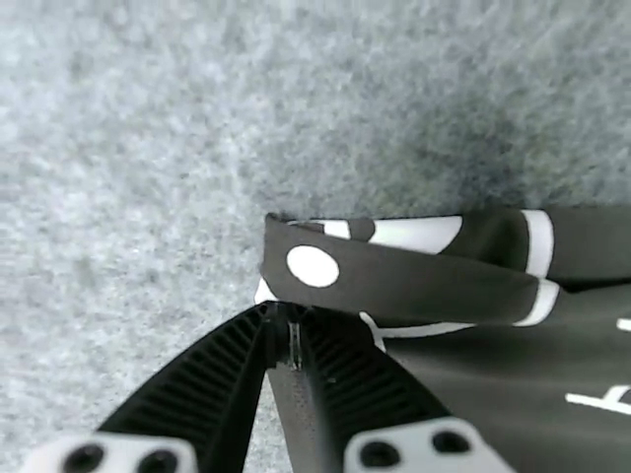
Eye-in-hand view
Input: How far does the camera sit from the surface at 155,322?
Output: 11.8 cm
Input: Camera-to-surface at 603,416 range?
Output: 14.0 cm
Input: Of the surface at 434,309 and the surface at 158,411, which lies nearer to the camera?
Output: The surface at 158,411
